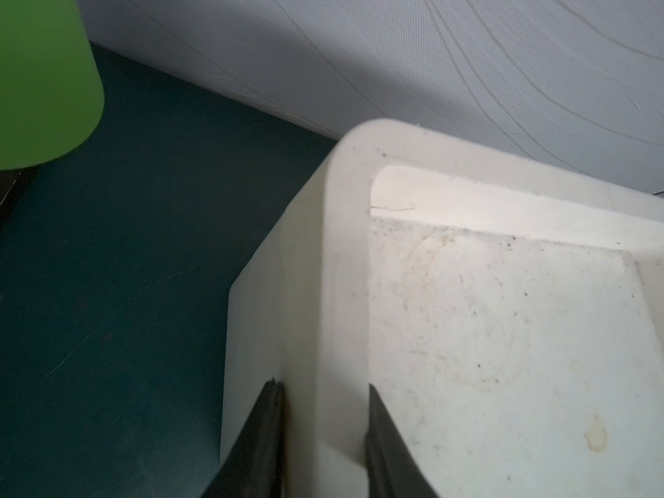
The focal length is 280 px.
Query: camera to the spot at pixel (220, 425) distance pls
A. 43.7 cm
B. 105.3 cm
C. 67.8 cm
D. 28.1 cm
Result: D
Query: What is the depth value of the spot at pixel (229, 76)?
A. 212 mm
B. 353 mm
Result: B
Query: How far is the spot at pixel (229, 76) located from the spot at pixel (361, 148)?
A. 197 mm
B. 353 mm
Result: B
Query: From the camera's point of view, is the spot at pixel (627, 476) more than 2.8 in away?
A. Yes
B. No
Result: A
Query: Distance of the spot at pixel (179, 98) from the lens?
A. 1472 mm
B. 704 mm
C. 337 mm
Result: C
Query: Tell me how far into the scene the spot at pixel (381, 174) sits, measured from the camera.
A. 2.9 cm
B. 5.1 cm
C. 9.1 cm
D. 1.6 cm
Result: C
